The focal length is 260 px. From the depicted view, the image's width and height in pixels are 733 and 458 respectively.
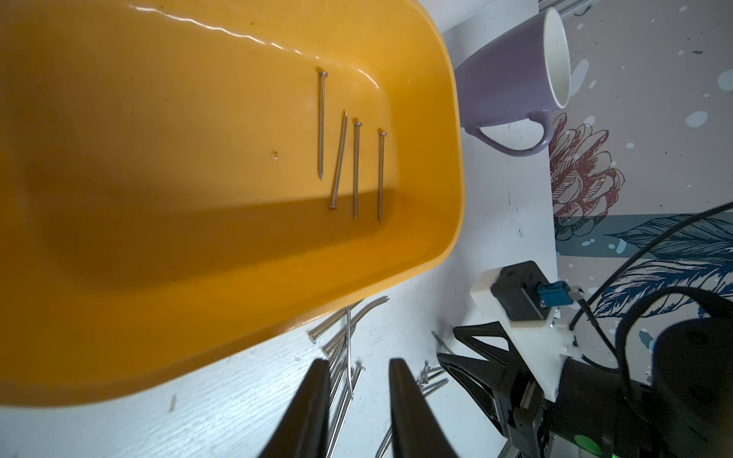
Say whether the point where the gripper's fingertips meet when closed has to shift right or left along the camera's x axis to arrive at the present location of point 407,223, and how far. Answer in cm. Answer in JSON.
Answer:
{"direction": "right", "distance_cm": 3.9}

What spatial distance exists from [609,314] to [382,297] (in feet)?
2.073

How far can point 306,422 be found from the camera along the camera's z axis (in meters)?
0.066

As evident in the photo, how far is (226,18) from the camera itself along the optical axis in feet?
0.476

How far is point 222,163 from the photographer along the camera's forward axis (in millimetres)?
149

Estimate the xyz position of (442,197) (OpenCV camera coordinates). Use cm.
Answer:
(6.4, -1.9, 20.5)

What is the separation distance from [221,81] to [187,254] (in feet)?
0.309

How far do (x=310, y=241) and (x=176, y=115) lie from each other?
0.102 meters

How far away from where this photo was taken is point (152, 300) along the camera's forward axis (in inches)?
4.98

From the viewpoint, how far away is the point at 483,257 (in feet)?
1.158

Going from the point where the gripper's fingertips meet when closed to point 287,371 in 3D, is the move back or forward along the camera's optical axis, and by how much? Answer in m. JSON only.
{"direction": "forward", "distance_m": 0.079}

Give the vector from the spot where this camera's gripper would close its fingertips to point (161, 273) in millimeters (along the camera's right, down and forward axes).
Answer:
(-102, -27, 36)

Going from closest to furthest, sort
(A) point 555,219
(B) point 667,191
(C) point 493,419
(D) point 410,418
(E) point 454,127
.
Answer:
(D) point 410,418 → (E) point 454,127 → (C) point 493,419 → (B) point 667,191 → (A) point 555,219

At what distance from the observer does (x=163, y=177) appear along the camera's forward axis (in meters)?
0.132

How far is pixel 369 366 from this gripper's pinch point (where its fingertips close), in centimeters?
14.1

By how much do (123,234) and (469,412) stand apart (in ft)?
1.261

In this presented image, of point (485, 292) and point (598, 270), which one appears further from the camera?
point (598, 270)

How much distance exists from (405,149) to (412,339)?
6.81 inches

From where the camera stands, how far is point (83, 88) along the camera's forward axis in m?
0.114

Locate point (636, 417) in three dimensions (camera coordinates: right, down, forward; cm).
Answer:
(18.6, 12.4, 17.4)

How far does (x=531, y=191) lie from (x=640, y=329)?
0.375m

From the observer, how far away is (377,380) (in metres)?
0.226

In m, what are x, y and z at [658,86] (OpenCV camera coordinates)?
(0.537, -0.233, 0.464)

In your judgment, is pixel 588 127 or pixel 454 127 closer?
pixel 454 127

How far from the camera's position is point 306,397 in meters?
0.074

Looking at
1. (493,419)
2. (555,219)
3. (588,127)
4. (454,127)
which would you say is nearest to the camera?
(454,127)
